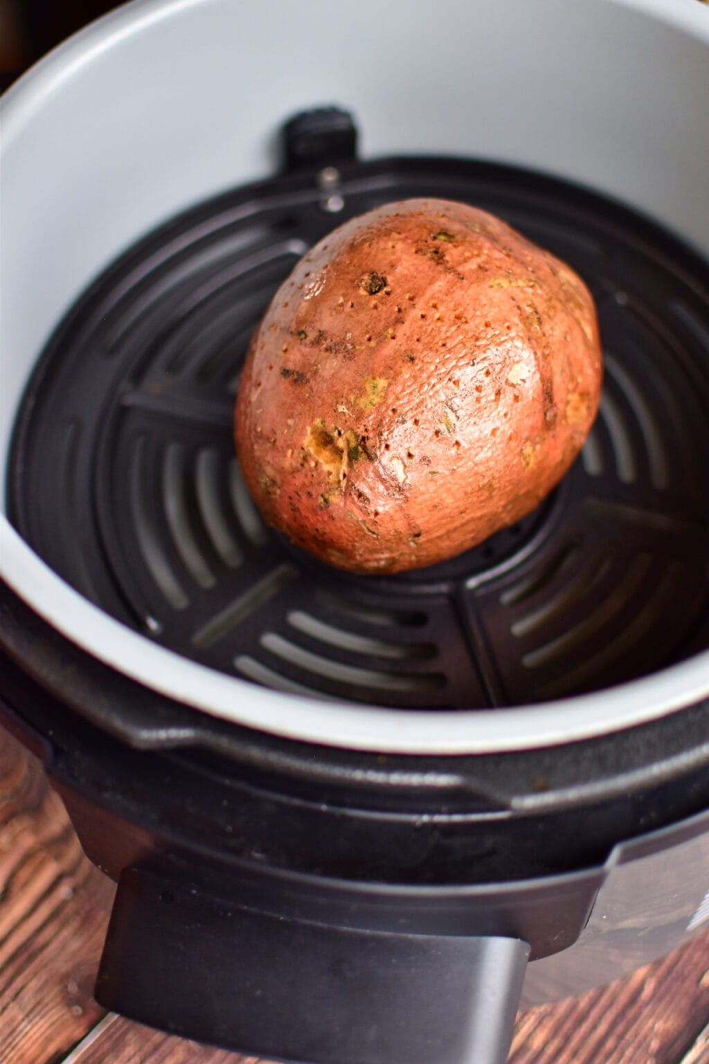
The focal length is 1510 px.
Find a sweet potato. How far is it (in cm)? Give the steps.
Pixel: (415, 387)
Opposite edges: (281, 528), (542, 250)
Apparent size = √((542 - 281)² + (528 - 250)²) = 381 px
Real size ≈ 10.4 cm
Depth = focal length · real size / apparent size = 1510 · 10.4 / 381 = 41.2 cm
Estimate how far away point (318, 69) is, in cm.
51.0
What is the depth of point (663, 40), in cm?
48.3
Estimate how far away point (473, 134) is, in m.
0.533
